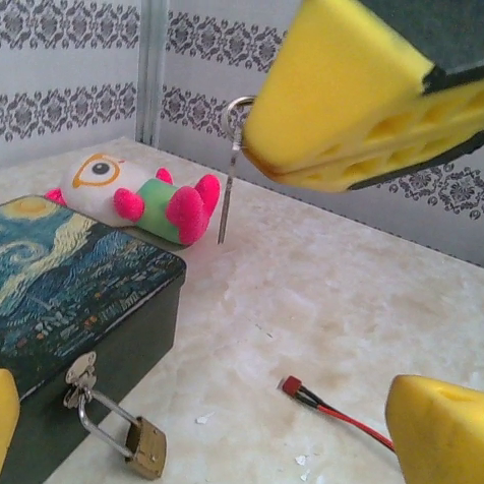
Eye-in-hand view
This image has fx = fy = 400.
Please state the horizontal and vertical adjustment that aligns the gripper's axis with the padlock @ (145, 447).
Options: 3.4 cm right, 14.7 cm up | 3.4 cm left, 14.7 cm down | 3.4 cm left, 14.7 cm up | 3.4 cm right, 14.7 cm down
3.4 cm left, 14.7 cm down

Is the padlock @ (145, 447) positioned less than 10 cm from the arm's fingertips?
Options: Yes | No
No

